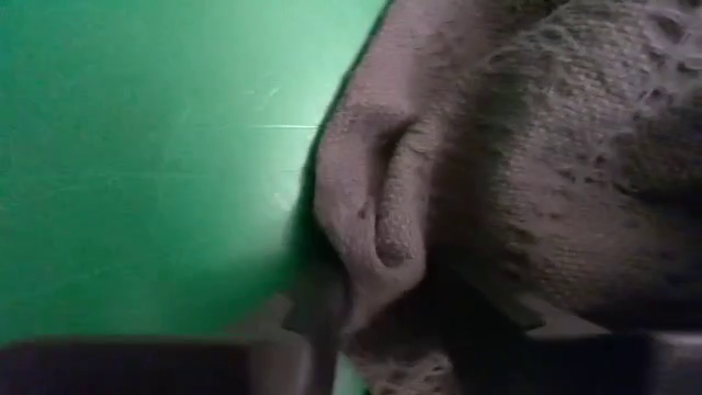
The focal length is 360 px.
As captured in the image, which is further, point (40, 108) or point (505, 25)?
point (505, 25)

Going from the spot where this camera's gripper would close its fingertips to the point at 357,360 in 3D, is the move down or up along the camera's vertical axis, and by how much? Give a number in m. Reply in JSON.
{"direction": "down", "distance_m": 0.027}

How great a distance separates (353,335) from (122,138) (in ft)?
0.256

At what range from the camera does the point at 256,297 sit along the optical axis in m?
0.097

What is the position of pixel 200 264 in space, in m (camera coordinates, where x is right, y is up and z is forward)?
(-0.040, -0.017, 0.092)

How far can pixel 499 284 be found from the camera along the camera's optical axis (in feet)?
0.254

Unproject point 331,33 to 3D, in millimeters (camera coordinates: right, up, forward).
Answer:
(-6, 49, 104)

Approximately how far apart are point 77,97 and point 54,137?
1.1 centimetres

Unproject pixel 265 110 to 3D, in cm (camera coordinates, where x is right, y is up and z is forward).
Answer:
(-2.4, 2.4, 9.7)

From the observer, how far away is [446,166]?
0.102 m

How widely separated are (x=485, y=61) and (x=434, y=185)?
0.124 feet

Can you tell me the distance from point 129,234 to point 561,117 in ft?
0.377

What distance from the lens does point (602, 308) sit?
9.7 cm

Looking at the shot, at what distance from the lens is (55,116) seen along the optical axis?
3.19 inches

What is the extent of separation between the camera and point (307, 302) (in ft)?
0.223

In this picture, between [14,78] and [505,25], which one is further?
[505,25]

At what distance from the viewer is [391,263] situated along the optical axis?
0.297 feet

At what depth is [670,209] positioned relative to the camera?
9.7cm

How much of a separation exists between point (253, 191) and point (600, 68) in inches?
3.82

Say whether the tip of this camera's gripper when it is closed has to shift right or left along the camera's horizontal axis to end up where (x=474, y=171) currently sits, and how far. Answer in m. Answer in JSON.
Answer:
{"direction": "right", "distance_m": 0.024}

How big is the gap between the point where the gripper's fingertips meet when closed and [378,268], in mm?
21

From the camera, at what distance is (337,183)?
0.093 meters

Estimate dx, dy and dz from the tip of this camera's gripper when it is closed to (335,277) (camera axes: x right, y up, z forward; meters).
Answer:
(-0.015, 0.000, -0.026)

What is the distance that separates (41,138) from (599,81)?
0.138m
